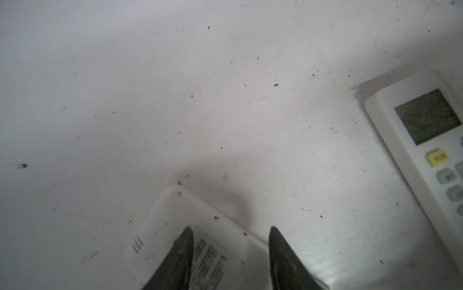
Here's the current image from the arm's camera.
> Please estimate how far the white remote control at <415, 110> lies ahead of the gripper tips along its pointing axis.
4.6 centimetres or so.
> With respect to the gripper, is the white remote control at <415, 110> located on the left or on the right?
Looks like right.
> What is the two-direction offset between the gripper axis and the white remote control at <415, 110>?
Move 12.9 centimetres to the right and 5.5 centimetres up.
